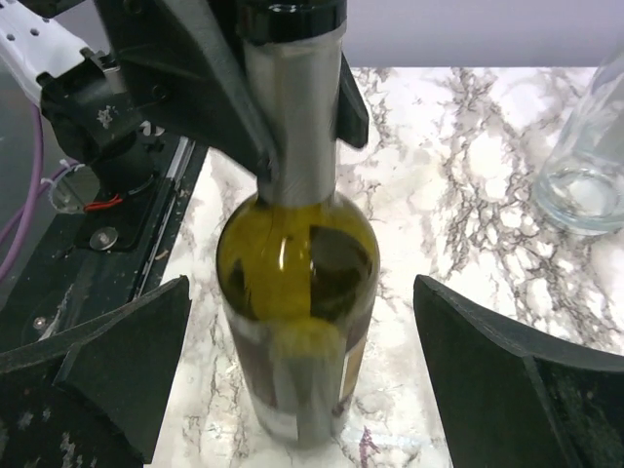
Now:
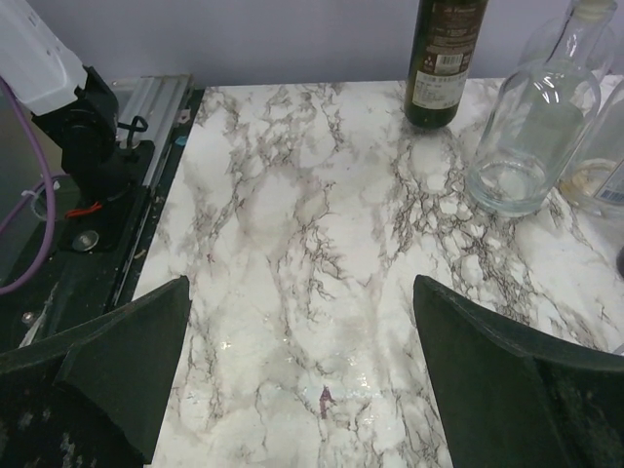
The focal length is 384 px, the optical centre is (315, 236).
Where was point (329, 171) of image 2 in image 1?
[373, 169]
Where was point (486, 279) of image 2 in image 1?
[556, 309]
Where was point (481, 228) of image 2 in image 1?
[549, 246]
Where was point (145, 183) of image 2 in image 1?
[169, 175]
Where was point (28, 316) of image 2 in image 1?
[40, 321]
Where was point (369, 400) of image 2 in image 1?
[417, 449]
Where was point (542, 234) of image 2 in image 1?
[622, 257]
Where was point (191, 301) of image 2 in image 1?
[216, 315]
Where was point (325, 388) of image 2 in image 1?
[366, 431]
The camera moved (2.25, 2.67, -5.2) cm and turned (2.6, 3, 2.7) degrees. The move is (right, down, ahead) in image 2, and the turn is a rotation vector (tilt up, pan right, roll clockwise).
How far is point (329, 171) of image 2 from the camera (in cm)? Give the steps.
In image 1: (373, 169)
Lens distortion: small
Without the rotation = (373, 169) rotated by (-2.6, -3, -2.7) degrees = (349, 185)
Parallax in x = 349 - 329 = 20 px
Pixels from centre = 349 - 315 = 34 px
Depth = (focal length * move right - pixels from centre * move ahead) / parallax = (384 * 2.25 - 34 * (-5.2)) / 20 = (864 - (-176.8)) / 20 = 1040.8 / 20 = 52.0 cm
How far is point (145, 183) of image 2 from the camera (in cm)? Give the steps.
In image 1: (169, 175)
Lens distortion: small
Without the rotation = (169, 175) rotated by (-2.6, -3, -2.7) degrees = (144, 199)
Parallax in y = 199 - 183 = 16 px
Pixels from centre = 199 - 236 = -37 px
Depth = (focal length * move down - pixels from centre * move ahead) / parallax = (384 * 2.67 - (-37) * (-5.2)) / 16 = (1025.28 - 192.4) / 16 = 832.88 / 16 = 52.1 cm
